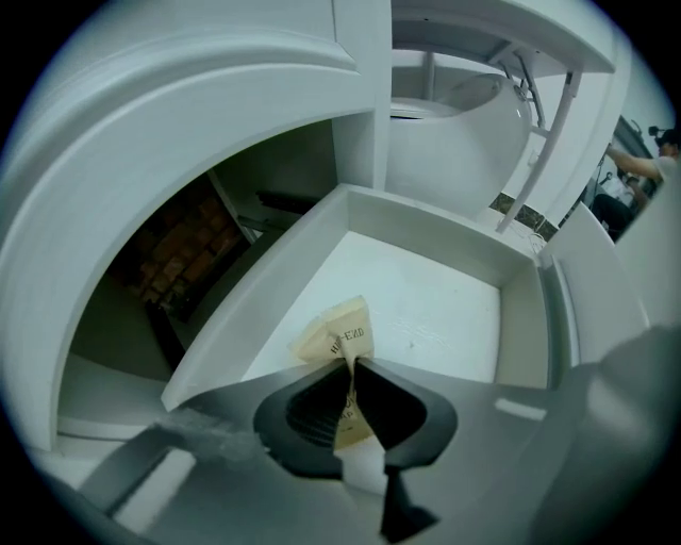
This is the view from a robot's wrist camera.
Note to self: check how much farther the point at (x=264, y=372) is from the camera than the point at (x=210, y=364). Measure in inches. Just the number. 1.2
Give the 3D distance separating the point at (x=389, y=264) and the point at (x=308, y=247). Measure in inches. Just the number. 3.5
For the point at (x=446, y=310) and the point at (x=343, y=340), whose distance to the camera is larger? point at (x=446, y=310)
Estimate how far from the lens the point at (x=289, y=135) is. Measure in inches. Just the number. 6.5
For this image, determine the depth of the point at (x=389, y=264). Measure in inches. Just the number. 6.8
